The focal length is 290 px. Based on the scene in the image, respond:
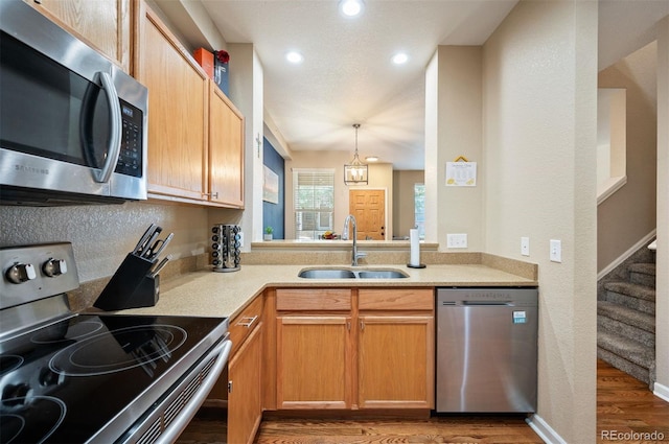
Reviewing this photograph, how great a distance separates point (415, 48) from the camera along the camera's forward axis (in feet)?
7.79

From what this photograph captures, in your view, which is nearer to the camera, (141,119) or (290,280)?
(141,119)

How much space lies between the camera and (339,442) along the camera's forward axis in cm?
162

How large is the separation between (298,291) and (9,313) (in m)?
1.15

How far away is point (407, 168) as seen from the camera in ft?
25.6

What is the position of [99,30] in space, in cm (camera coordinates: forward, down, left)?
(91, -59, 72)

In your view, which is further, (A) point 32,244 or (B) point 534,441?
(B) point 534,441

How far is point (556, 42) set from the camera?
5.09 feet

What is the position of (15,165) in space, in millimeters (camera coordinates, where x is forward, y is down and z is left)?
(594, -114, 647)

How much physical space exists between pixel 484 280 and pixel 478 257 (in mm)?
652

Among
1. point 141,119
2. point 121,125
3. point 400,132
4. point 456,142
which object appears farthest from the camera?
point 400,132

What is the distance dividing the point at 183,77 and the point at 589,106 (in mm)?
1974

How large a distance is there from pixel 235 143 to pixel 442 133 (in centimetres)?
160

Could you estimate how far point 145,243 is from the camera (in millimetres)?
1227

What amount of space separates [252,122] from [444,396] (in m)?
2.31

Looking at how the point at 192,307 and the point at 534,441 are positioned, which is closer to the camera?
the point at 192,307

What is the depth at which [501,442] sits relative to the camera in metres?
1.61

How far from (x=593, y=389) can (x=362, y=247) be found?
153 cm

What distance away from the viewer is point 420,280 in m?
1.74

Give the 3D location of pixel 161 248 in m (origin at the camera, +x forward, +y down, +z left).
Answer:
(1.20, 0.11, 0.71)

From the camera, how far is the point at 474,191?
2.34m

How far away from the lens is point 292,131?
15.8 ft

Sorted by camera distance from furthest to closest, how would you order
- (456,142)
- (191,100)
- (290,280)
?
(456,142)
(290,280)
(191,100)
